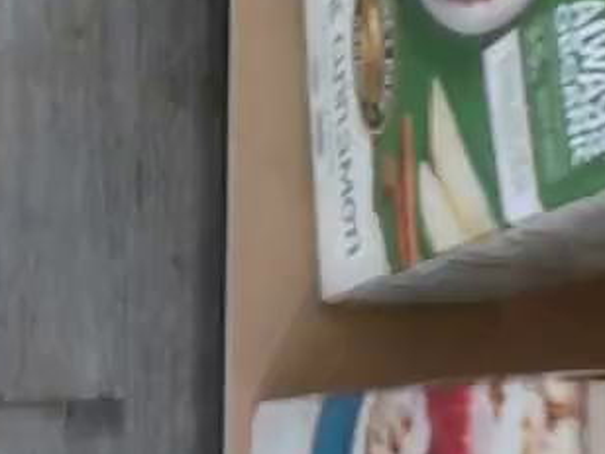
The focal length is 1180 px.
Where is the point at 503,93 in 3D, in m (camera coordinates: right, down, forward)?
(0.041, -0.027, 0.243)

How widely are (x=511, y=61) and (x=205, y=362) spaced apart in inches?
9.77

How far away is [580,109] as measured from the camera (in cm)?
21.3

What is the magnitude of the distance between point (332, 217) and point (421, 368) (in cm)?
6.3

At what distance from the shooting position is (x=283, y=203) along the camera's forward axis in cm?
39.7

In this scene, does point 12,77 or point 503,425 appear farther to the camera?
point 12,77

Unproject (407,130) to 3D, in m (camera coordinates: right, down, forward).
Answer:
(0.026, -0.024, 0.297)

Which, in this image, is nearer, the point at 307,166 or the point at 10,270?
the point at 307,166

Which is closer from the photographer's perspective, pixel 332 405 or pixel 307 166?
pixel 332 405

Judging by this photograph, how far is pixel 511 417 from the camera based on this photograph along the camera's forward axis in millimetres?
204

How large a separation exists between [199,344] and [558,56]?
0.267m

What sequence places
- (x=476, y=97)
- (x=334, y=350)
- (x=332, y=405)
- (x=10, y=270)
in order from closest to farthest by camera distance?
(x=476, y=97)
(x=332, y=405)
(x=334, y=350)
(x=10, y=270)

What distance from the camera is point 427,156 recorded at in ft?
0.933

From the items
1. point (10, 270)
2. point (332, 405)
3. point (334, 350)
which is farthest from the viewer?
point (10, 270)

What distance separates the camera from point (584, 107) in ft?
0.694

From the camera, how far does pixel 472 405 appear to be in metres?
0.219

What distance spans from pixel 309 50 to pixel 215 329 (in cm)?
12.6

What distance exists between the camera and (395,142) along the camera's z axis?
0.305 meters

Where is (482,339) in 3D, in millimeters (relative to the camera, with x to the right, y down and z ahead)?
(59, 37, 399)

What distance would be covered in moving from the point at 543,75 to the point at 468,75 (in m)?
0.035

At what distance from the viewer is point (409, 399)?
248 mm

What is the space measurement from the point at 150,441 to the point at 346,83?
175 mm

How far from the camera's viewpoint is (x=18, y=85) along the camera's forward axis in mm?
466
